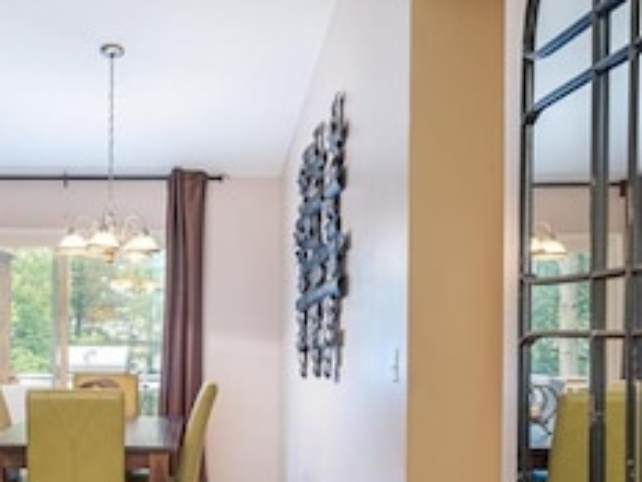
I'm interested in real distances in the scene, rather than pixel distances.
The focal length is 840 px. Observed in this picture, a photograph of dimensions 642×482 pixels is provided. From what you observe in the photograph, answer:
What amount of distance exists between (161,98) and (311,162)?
3.50 feet

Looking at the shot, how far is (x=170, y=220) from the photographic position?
20.8ft

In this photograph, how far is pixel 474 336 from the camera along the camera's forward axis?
276 centimetres

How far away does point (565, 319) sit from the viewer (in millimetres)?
1689

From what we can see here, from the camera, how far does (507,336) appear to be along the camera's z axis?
1967mm

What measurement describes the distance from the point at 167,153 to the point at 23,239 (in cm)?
132

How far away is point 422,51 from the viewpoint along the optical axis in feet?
9.36

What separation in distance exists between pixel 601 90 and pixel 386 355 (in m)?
1.59

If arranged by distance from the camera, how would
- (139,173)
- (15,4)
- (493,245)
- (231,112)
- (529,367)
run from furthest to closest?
(139,173) > (231,112) > (15,4) > (493,245) > (529,367)

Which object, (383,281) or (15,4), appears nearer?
(383,281)

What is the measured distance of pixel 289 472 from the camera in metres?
5.74

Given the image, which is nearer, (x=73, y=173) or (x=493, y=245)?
(x=493, y=245)

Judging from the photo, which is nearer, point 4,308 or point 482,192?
point 482,192

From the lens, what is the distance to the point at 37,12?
4.14 meters

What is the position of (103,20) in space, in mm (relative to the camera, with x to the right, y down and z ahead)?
(-1101, -1083, 4256)

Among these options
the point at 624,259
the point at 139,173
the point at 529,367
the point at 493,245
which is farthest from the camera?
the point at 139,173

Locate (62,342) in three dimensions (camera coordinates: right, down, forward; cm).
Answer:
(-205, 79, 639)

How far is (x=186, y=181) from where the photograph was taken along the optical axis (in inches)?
251

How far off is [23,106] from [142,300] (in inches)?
76.1

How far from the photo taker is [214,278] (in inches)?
253

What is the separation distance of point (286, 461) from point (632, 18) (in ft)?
16.2

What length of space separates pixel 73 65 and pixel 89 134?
108 centimetres

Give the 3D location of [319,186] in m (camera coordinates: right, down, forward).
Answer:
(-0.03, -0.27, 4.61)
